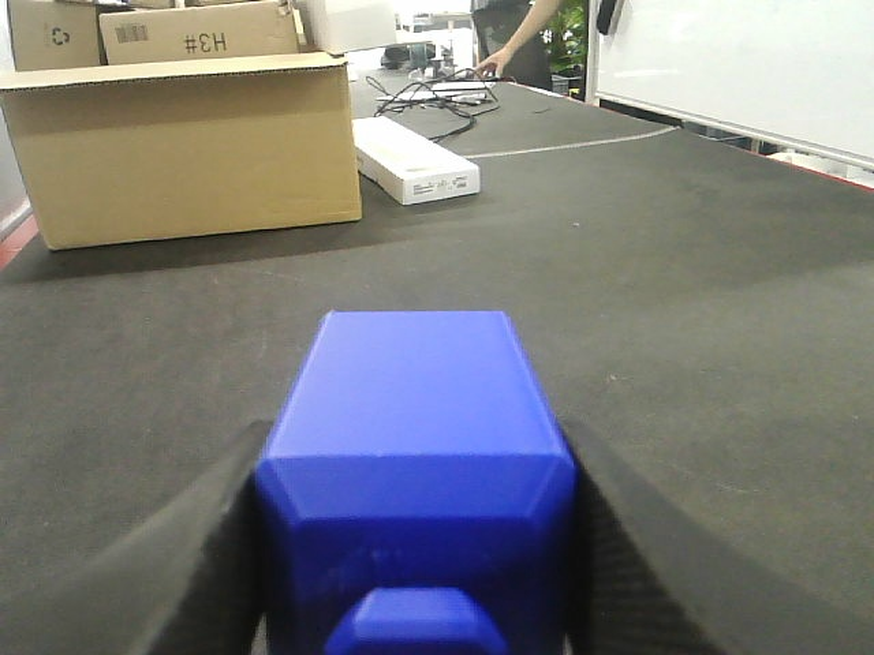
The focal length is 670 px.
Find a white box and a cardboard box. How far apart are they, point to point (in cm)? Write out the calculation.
White box: pixel (417, 171), depth ≈ 110.4 cm
Cardboard box: pixel (243, 27), depth ≈ 91.1 cm
Difference across the image ≈ 27.8 cm
Depth difference = 110.4 − 91.1 = 19.3 cm
Distance = √(difference across the image² + depth difference²) = √(27.8² + 19.3²) = 33.8 cm
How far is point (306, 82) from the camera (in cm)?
92.0
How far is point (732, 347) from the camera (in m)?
0.621
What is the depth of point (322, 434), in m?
0.097
